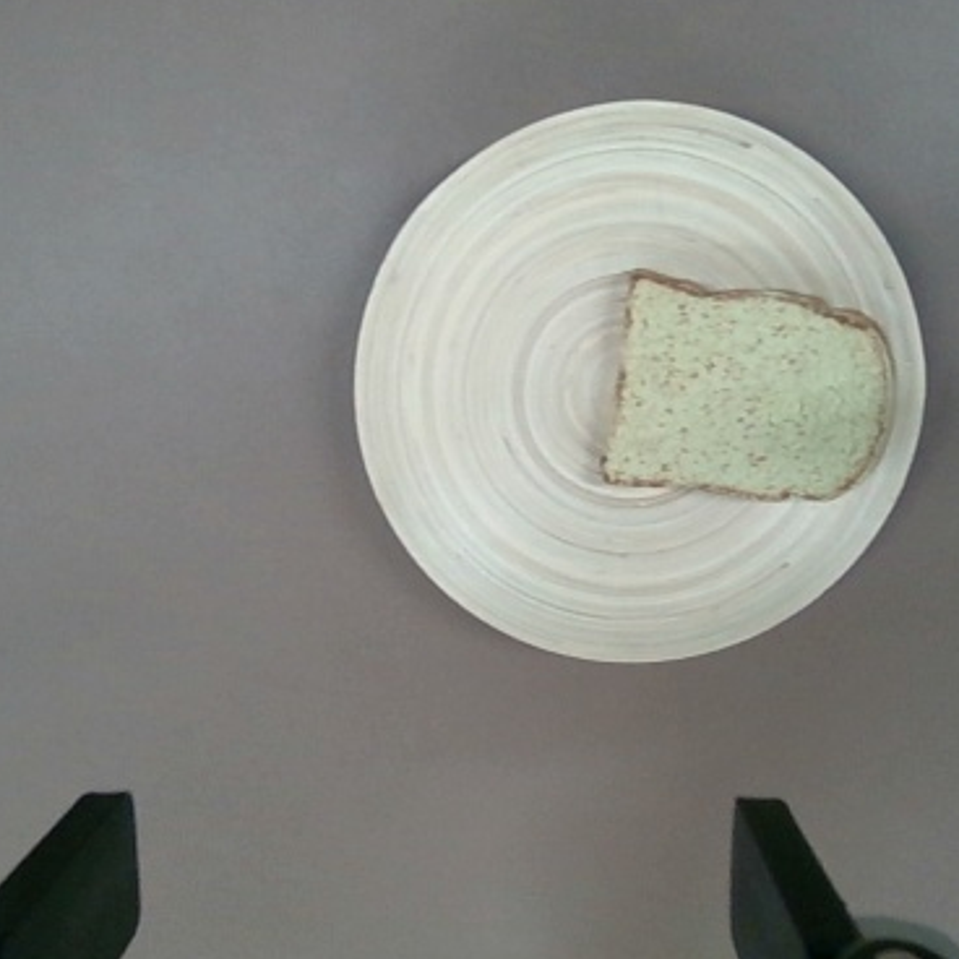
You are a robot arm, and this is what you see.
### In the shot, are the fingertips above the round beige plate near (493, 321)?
No

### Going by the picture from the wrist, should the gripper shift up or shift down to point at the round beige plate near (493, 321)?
Up

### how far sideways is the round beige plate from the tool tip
0.7 centimeters right

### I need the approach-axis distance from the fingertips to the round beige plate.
40.8 centimeters

